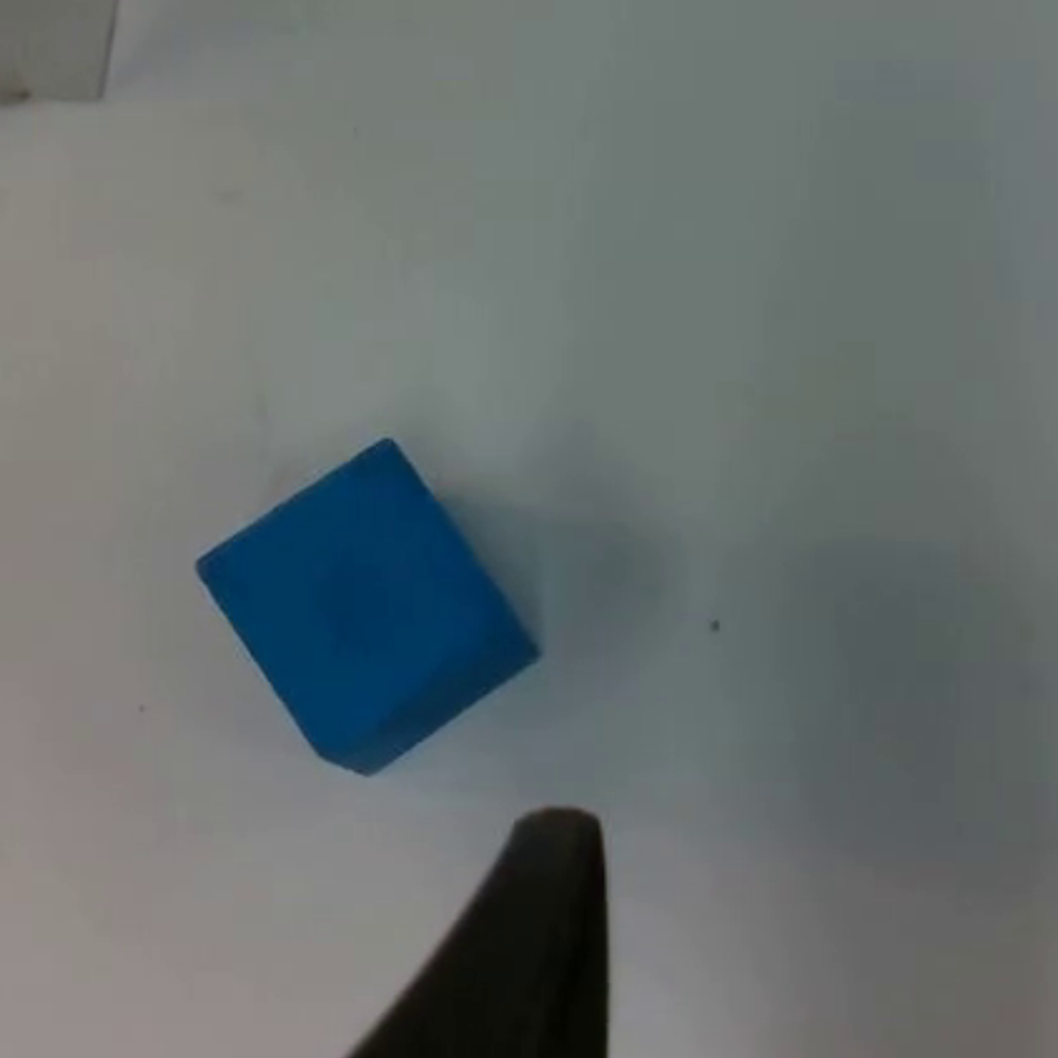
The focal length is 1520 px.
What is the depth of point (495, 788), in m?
0.35
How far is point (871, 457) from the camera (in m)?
0.37
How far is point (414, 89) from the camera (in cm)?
39.9
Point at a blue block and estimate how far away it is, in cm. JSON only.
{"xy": [354, 592], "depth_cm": 31.3}
